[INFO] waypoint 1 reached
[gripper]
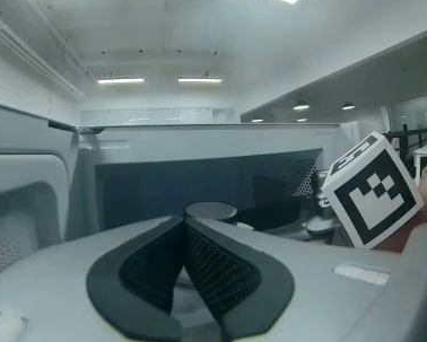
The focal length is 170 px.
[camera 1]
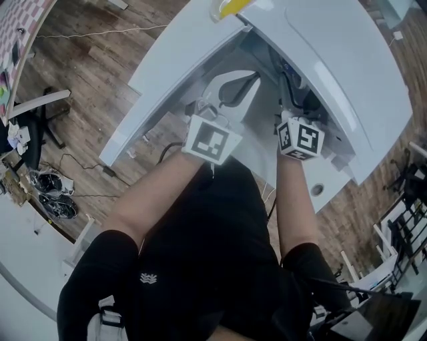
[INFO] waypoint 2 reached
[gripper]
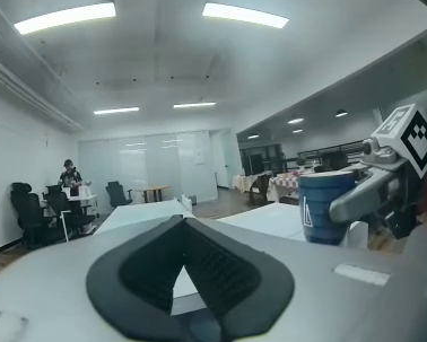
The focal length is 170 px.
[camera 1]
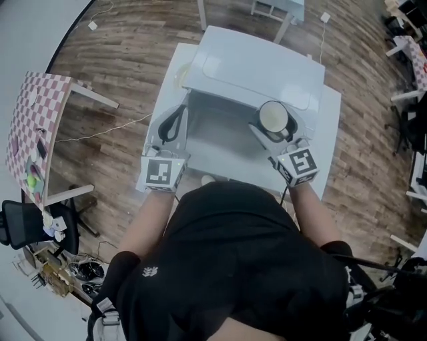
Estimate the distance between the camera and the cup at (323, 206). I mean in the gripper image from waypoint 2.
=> 0.21 metres.
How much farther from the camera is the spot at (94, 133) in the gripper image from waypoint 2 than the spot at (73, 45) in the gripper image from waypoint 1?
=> 2.07 metres.
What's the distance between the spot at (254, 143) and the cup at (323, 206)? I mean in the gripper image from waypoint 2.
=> 6.07 metres.
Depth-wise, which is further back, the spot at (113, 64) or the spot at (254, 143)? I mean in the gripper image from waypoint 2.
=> The spot at (254, 143).
